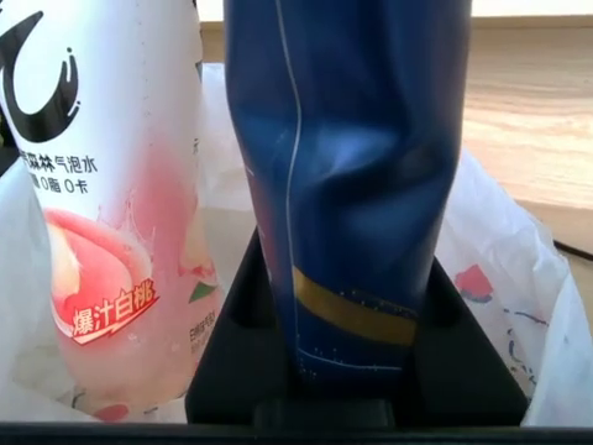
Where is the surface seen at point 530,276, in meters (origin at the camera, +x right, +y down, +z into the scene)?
(0.111, 0.026, 0.189)

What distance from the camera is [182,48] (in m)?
0.133

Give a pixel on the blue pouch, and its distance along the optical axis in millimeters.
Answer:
(355, 186), 50 millimeters

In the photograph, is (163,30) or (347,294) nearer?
(347,294)

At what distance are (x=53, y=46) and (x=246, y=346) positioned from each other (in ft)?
0.322

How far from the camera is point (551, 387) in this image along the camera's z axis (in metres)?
0.135

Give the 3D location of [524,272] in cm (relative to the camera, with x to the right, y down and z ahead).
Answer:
(11.1, 2.4, 19.3)

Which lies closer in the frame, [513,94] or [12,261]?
[12,261]

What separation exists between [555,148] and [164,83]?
386mm

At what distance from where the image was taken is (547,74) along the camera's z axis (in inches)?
14.21

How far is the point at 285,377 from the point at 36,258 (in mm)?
142

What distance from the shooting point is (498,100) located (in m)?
0.383

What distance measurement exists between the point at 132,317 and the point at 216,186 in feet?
0.448

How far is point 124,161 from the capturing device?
13.1cm

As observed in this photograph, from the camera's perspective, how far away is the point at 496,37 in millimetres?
362

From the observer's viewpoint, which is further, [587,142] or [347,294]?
[587,142]

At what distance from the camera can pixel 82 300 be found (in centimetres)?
14.9

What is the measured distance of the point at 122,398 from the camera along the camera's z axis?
0.164 metres
